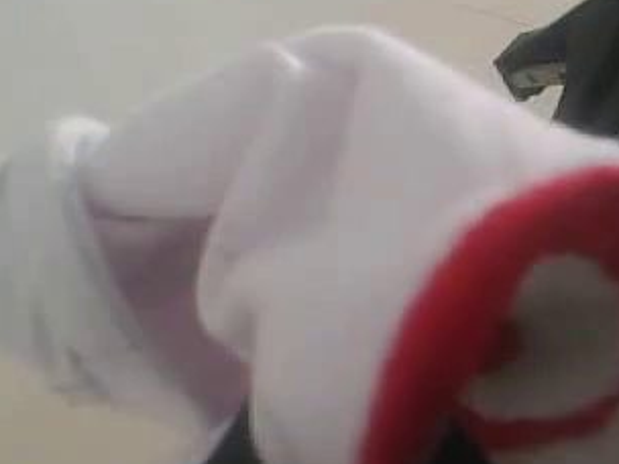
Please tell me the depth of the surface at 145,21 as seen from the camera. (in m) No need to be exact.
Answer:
0.80
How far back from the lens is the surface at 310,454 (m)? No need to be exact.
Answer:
0.10
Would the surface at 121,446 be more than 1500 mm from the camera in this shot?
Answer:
Nope.
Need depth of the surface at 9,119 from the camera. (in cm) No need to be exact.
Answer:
72
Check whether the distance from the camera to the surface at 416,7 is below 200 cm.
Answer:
Yep.
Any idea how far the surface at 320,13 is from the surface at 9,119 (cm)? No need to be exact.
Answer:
38
